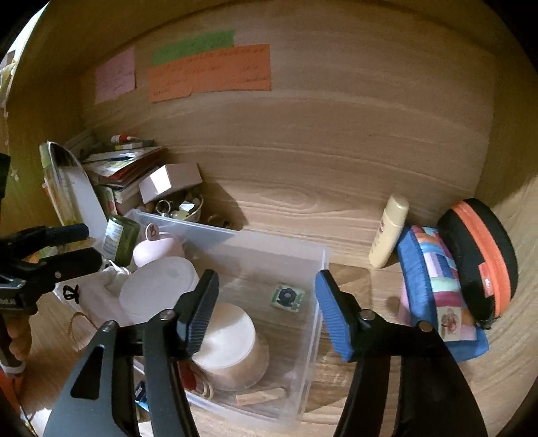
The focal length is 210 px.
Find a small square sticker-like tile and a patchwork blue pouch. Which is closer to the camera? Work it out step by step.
Small square sticker-like tile: at (287, 298), depth: about 21.9 cm
Patchwork blue pouch: at (437, 286), depth: about 14.7 cm
Compare the depths: 14.7 < 21.9
Answer: patchwork blue pouch
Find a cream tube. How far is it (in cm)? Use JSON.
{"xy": [388, 232], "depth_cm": 22.0}
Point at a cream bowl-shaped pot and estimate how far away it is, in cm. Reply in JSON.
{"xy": [232, 346], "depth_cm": 12.0}
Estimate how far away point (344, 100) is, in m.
0.199
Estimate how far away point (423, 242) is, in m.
0.196
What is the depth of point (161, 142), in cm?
30.0
